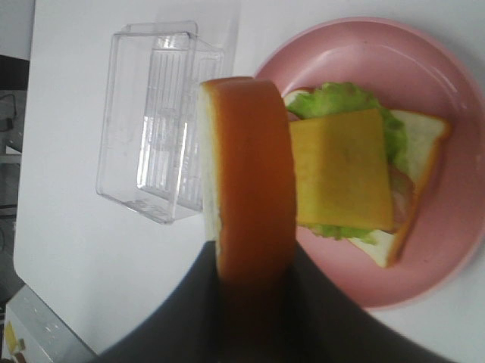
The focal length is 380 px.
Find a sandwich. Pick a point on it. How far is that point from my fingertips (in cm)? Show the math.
Where the fingertips would meet: at (243, 266), depth ≈ 12.0 cm
Sandwich: at (366, 156), depth ≈ 25.4 cm
Ahead = object depth - fingertip depth = 25.4 - 12.0 = 13.4 cm
Right of the fingertips ≈ 8.2 cm
Down from the fingertips ≈ -3.9 cm
Distance = √(ahead² + right² + down²) = √(13.4² + 8.2² + (-3.9)²) = 16.2 cm
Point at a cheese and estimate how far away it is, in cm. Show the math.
Location: (339, 151)
Opposite edges: (337, 114), (345, 226)
Apparent span = √((345 - 337)² + (226 - 114)²) = 112 px
True span ≈ 7.9 cm
Depth = focal length × true span / apparent span = 380 × 7.9 / 112 = 26.8 cm
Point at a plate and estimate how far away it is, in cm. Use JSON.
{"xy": [384, 56], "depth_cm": 27.6}
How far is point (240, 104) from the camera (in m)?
0.10
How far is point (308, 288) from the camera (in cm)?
8.6
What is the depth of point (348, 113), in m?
0.27
